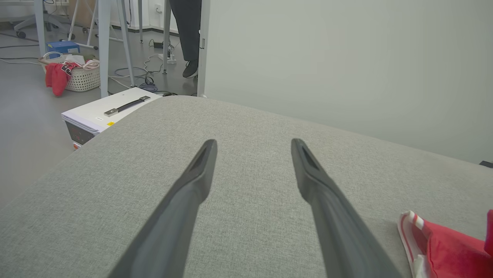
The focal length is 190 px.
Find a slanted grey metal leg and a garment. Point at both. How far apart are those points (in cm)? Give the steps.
Slanted grey metal leg: at (122, 14), depth ≈ 106.7 cm
Garment: at (59, 70), depth ≈ 97.6 cm
Difference across the image ≈ 46.3 cm
Depth difference = 106.7 − 97.6 = 9.1 cm
Total distance = √(difference across the image² + depth difference²) = √(46.3² + 9.1²) = 47.2 cm
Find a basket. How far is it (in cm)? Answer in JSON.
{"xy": [84, 81], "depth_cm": 107.8}
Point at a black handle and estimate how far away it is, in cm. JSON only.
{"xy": [355, 255], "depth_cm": 5.2}
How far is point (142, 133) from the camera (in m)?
0.34
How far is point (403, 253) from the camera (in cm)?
22.2
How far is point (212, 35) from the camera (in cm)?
64.9
